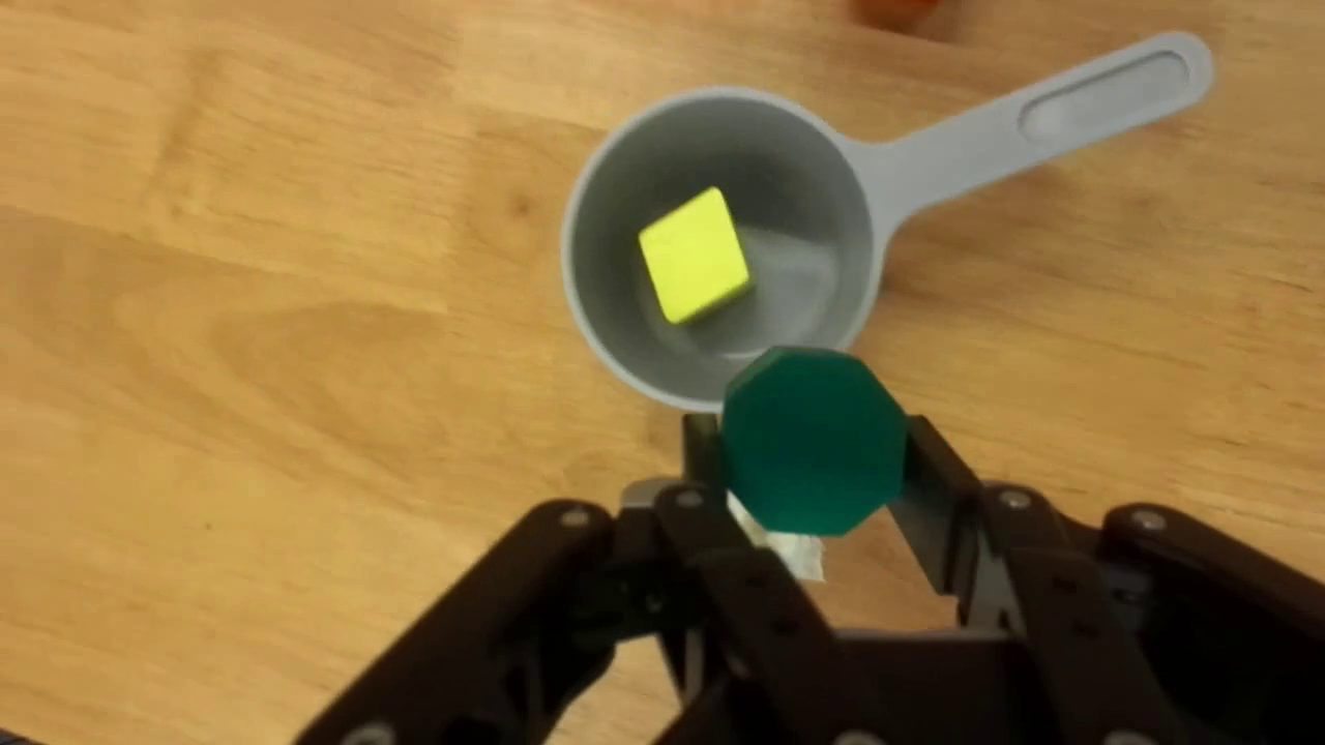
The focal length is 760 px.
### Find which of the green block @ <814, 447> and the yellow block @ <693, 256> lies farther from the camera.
yellow block

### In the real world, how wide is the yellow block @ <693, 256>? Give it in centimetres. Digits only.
2.9

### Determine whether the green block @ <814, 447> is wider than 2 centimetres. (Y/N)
Y.

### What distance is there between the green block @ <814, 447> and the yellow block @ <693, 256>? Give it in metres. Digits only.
0.089

